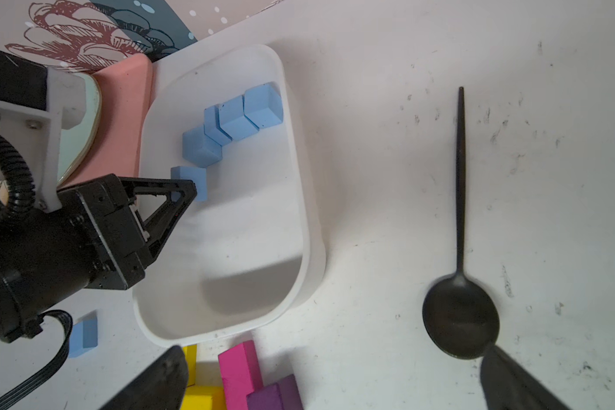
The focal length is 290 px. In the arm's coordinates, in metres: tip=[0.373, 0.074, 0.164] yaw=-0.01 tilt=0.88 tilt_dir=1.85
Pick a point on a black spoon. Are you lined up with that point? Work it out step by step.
Black spoon: at (459, 206)
Going straight down, the gripper lands at: (398, 334)
Gap right in the picture ≈ 0.056 m
Gap up in the picture ≈ 0.090 m
Picture right, in the arm's axes = (cos(yaw), sin(yaw)) = (cos(-0.01), sin(-0.01)) = (1.000, -0.010)
Picture up, in the arm's axes = (-sin(yaw), cos(yaw)) = (0.010, 1.000)
Move = gap right × picture right + gap up × picture up = 0.056 × (1.000, -0.010) + 0.090 × (0.010, 1.000) = (0.057, 0.089) m
New position = tip + move = (0.373, 0.074) + (0.057, 0.089) = (0.430, 0.163) m
Length of the move = √(0.057² + 0.089²) = 0.106 m
Lined up (within 0.02 m)? 0.106 ≥ 0.02, so no
